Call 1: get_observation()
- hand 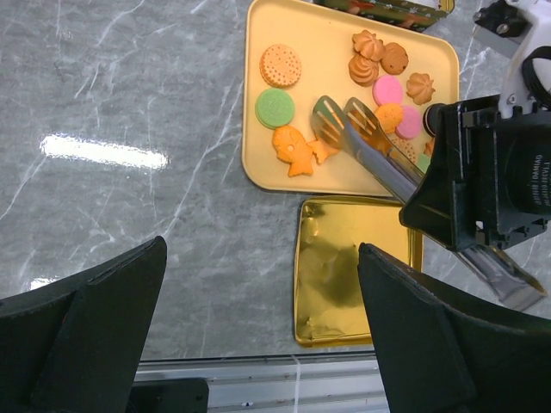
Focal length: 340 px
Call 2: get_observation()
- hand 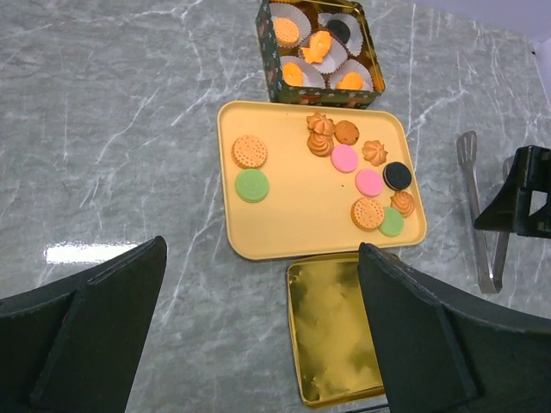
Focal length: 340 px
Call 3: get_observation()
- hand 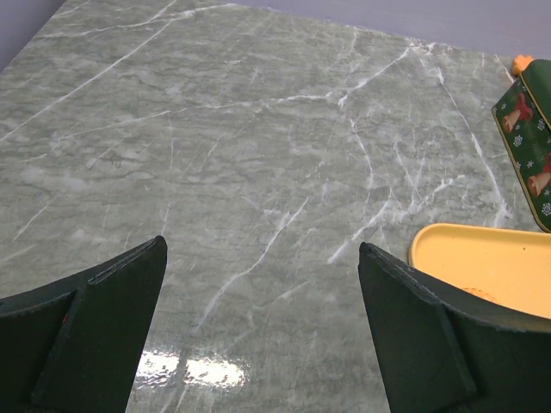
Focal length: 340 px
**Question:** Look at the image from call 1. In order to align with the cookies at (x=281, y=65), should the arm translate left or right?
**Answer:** Right.

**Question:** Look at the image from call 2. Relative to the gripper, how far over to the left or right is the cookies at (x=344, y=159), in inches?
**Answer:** Right by 4.2 inches.

